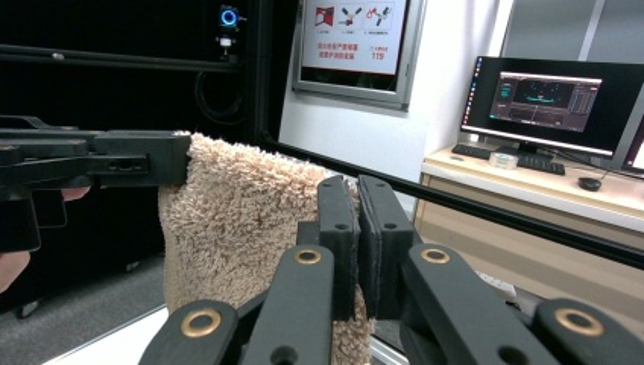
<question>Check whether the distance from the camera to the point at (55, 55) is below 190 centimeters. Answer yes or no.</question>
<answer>yes</answer>
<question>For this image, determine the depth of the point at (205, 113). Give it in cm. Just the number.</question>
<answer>144.6</answer>
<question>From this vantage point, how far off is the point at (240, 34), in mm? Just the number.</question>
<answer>1415</answer>
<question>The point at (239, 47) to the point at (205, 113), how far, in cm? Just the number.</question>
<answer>32.1</answer>
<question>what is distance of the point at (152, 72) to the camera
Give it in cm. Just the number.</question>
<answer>126.9</answer>
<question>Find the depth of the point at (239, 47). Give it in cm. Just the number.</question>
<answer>143.7</answer>
